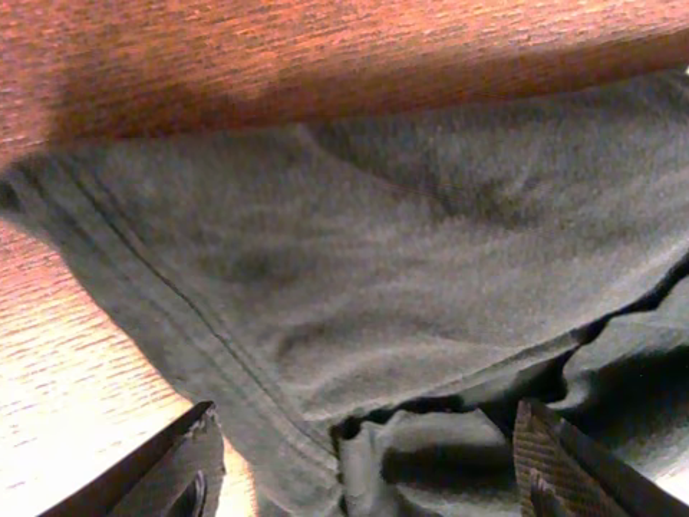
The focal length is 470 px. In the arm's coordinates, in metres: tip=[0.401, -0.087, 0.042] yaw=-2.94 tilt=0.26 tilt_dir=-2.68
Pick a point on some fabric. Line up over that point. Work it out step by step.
Fabric: pixel (368, 275)
Spot straight below the gripper: (330, 312)
Gap right in the picture: about 0.011 m
Gap up in the picture: about 0.011 m
Picture right, in the arm's axes = (cos(yaw), sin(yaw)) = (cos(-2.94), sin(-2.94)) = (-0.980, -0.200)
Picture up, in the arm's axes = (-sin(yaw), cos(yaw)) = (0.200, -0.980)
Move = gap right * picture right + gap up * picture up = 0.011 * (-0.980, -0.200) + 0.011 * (0.200, -0.980) = (-0.009, -0.013) m
Goal = tip + move = (0.401, -0.087) + (-0.009, -0.013) = (0.392, -0.100) m
Distance to move = sqrt((-0.009)^2 + (-0.013)^2) = 0.016 m
Lined up already (within 0.02 m)? 0.016 < 0.02, so yes
